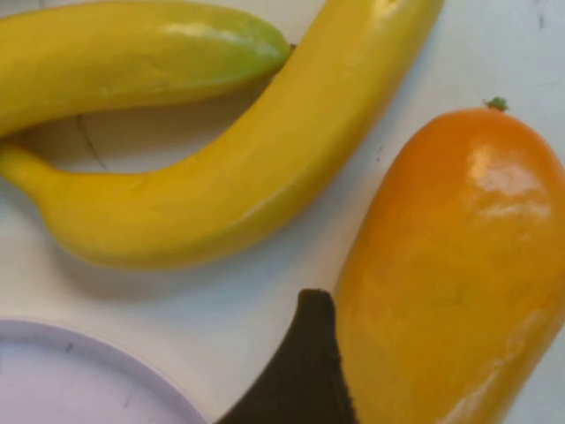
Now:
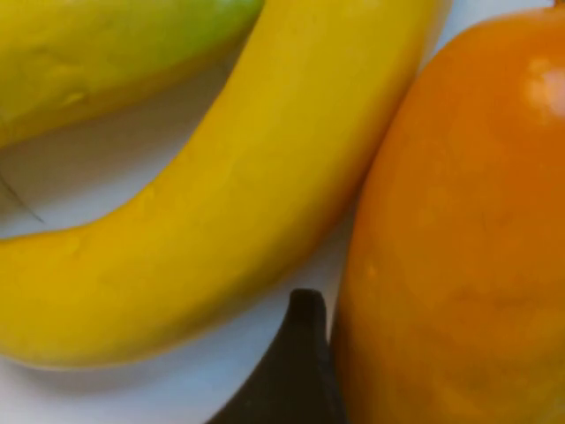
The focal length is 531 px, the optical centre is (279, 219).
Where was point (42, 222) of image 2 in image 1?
[105, 168]
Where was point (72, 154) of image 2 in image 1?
[138, 122]
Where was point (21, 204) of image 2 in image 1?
[94, 154]
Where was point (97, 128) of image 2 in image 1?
[159, 108]
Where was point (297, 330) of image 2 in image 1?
on the gripper
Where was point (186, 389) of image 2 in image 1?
[178, 307]
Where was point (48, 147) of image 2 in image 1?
[122, 114]
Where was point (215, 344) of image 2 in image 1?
[206, 278]
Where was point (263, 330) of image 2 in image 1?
[243, 274]
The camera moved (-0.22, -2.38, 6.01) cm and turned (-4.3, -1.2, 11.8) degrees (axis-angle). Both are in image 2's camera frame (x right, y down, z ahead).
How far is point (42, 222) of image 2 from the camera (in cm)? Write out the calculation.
In image 1: (105, 168)
Lens distortion: small
Without the rotation = (105, 168) rotated by (4.3, 1.2, -11.8) degrees = (105, 164)
Shift in x = 105 - 42 = 63 px
Pixels from centre = 105 - 279 = -174 px
Depth = (focal length * move right - pixels from centre * move ahead) / shift = (531 * (-0.22) - (-174) * 6.01) / 63 = (-116.82 - (-1045.74)) / 63 = 928.92 / 63 = 14.7 cm
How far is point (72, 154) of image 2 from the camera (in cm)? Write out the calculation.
In image 1: (138, 122)
Lens distortion: small
Without the rotation = (138, 122) rotated by (4.3, 1.2, -11.8) degrees = (127, 111)
Shift in x = 127 - 72 = 55 px
Pixels from centre = 127 - 279 = -152 px
Depth = (focal length * move right - pixels from centre * move ahead) / shift = (531 * (-0.22) - (-152) * 6.01) / 55 = (-116.82 - (-913.52)) / 55 = 796.7 / 55 = 14.5 cm
